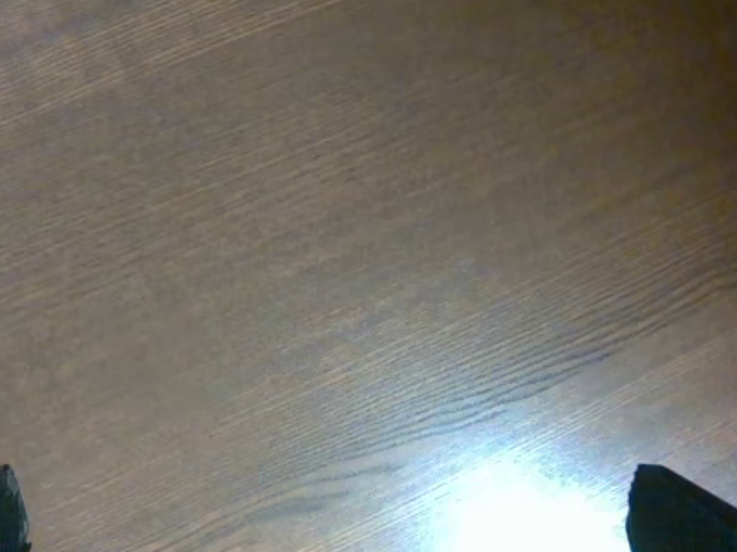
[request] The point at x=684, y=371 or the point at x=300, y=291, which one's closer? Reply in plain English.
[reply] Should be the point at x=300, y=291.
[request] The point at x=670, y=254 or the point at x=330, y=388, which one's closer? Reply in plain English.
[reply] Should be the point at x=330, y=388.
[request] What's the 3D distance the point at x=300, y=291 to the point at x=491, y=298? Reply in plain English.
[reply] 0.120 m or so.
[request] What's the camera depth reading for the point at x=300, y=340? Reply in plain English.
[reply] About 0.349 m from the camera.
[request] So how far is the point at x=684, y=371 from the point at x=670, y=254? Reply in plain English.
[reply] It's about 0.078 m.
